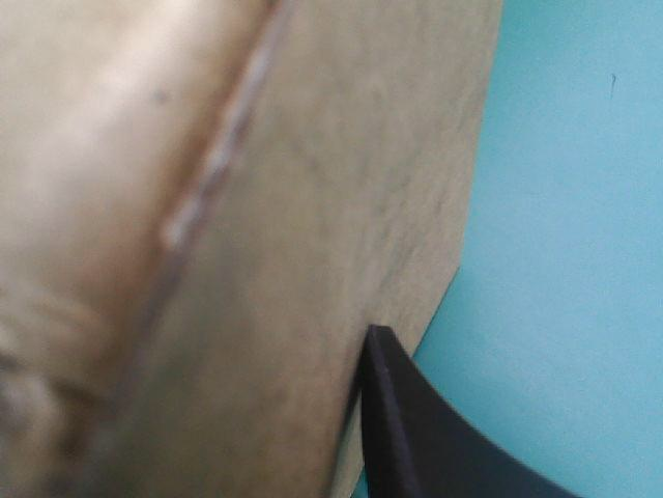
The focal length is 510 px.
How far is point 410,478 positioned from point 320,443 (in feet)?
0.12

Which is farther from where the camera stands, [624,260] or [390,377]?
[624,260]

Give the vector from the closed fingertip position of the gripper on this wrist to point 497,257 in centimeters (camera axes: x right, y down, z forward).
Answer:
(6.8, -1.9, 8.9)

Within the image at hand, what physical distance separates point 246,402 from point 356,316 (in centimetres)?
3.7

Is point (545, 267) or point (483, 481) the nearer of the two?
point (483, 481)

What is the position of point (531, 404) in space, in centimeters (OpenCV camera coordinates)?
(7.4, 6.6, 19.1)

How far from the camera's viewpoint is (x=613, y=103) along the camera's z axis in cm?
22.3

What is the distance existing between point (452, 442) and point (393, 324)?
5.8cm

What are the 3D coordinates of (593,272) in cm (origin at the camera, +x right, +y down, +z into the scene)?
(10.3, 1.9, 20.2)

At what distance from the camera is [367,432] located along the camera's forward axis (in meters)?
0.10

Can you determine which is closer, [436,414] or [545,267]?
[436,414]

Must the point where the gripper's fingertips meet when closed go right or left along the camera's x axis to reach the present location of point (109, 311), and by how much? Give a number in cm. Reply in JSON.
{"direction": "left", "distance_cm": 2.1}

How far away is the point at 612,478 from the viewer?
0.18 meters

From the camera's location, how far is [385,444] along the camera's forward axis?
0.08 metres

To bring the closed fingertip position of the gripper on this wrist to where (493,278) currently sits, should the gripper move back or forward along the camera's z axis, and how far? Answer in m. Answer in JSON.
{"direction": "forward", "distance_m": 0.087}

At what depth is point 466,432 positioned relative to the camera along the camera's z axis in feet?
0.25

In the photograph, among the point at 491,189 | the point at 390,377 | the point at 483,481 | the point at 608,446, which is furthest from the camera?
the point at 491,189

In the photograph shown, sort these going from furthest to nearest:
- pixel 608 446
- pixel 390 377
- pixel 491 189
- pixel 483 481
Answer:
pixel 491 189 > pixel 608 446 > pixel 390 377 > pixel 483 481

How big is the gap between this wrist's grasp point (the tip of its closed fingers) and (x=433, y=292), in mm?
65

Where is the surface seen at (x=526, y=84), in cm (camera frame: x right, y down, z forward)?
(8.9, -6.4, 23.5)

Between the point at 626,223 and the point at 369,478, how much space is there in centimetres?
15.8

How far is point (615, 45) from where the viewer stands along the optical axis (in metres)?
0.23

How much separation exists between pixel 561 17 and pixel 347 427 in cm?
21.9

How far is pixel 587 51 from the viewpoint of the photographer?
0.766 feet

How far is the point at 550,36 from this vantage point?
240mm

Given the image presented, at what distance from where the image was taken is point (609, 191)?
0.691ft
